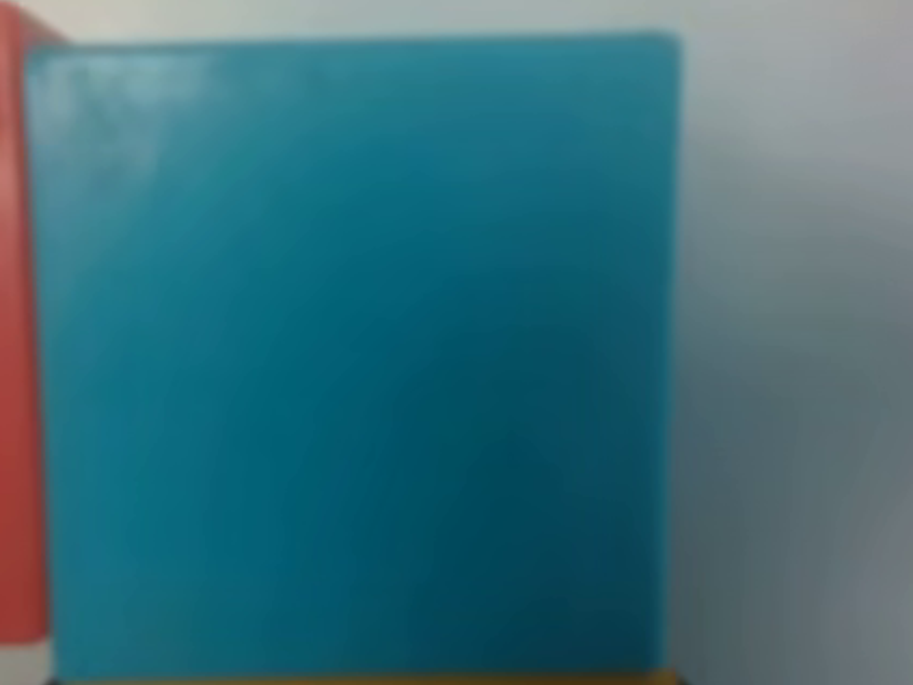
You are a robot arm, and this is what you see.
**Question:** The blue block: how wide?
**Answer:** 0.039 m

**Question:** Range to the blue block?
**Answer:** 0.083 m

